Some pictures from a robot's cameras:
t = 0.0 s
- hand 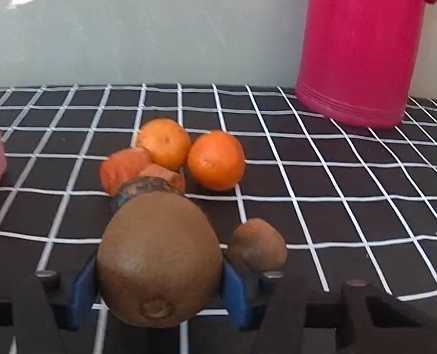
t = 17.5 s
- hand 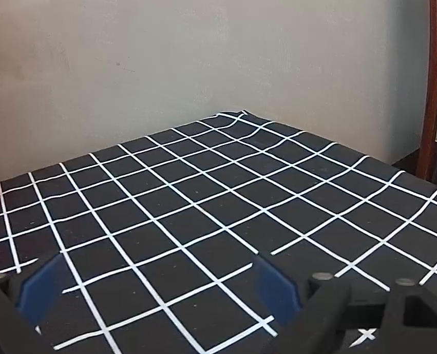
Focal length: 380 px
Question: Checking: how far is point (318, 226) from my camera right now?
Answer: About 28.3 centimeters from the camera.

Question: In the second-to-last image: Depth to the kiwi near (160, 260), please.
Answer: I'd say 10.7 centimeters.

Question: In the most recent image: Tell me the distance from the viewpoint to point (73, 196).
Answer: 34.7 centimeters, roughly.

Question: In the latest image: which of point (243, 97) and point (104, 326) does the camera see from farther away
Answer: Point (243, 97) is more distant.

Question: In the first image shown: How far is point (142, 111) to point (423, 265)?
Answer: 27.3 centimeters

